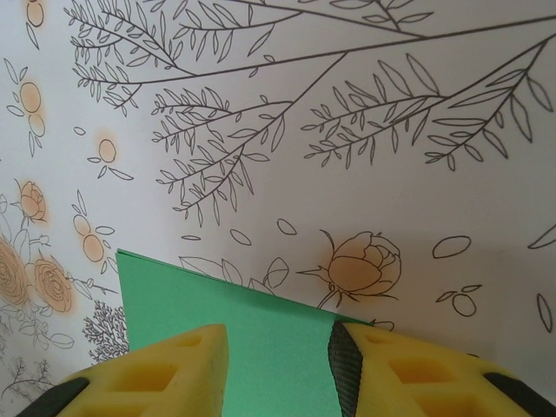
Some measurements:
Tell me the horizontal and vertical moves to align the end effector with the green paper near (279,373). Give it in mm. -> 2 millimetres to the left, then 19 millimetres down.
